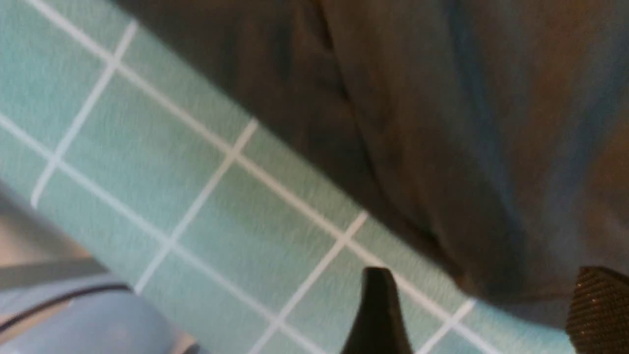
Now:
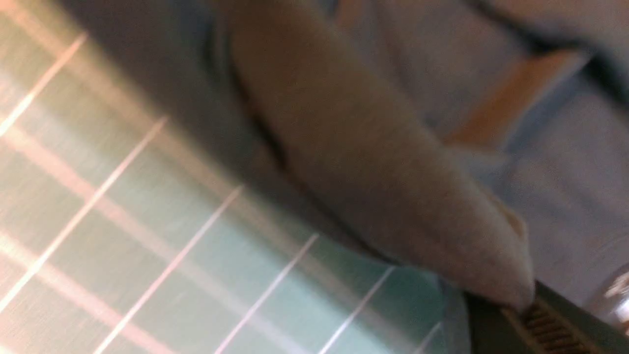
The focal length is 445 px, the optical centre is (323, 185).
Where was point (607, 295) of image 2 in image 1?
out of view
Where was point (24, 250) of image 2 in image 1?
[216, 139]
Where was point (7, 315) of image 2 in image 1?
[198, 227]
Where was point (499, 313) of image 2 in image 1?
on the gripper
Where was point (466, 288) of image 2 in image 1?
on the gripper
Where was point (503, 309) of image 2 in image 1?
on the gripper
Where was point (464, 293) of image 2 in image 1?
on the gripper
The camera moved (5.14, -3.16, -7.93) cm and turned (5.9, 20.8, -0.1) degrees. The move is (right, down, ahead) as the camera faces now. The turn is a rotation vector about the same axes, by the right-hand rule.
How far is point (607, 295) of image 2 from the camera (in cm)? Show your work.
Same point in image 1: out of view, so can't triangulate
Estimated depth ≈ 28.1 cm
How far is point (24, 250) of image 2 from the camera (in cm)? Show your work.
Same point in image 1: (216, 139)
Lens distortion: small
Without the rotation = (216, 139) rotated by (-5.9, -20.8, 0.1) degrees = (21, 181)
Parallax in y = 181 − 250 = -69 px
Pixels from centre = 181 − 185 = -4 px
Depth = (focal length × move down − pixels from centre × move ahead) ÷ parallax = (445 × (-3.16) − (-4) × (-7.93)) ÷ (-69) = (-1406.2 − 31.72) ÷ (-69) = -1437.92 ÷ (-69) = 20.8 cm
